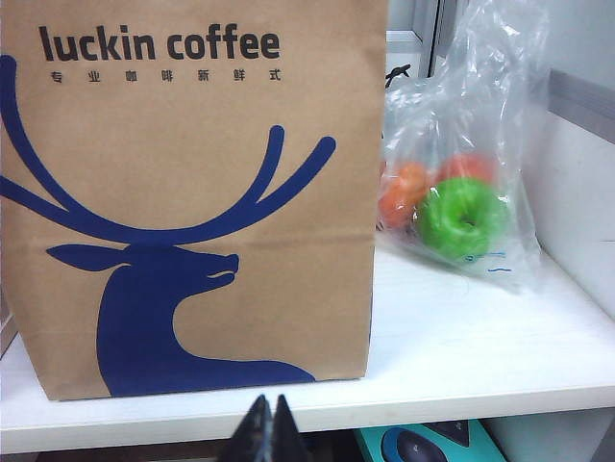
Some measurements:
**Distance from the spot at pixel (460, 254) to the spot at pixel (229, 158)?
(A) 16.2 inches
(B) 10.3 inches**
B

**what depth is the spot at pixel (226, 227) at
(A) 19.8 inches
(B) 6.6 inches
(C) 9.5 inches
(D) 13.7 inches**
C

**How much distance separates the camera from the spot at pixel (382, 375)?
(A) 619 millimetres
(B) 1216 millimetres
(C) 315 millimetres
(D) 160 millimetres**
C

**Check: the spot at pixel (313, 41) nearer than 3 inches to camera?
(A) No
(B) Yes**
A

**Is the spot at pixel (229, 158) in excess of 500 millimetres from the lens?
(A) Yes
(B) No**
B

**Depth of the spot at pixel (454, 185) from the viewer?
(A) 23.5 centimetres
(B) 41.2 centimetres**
B

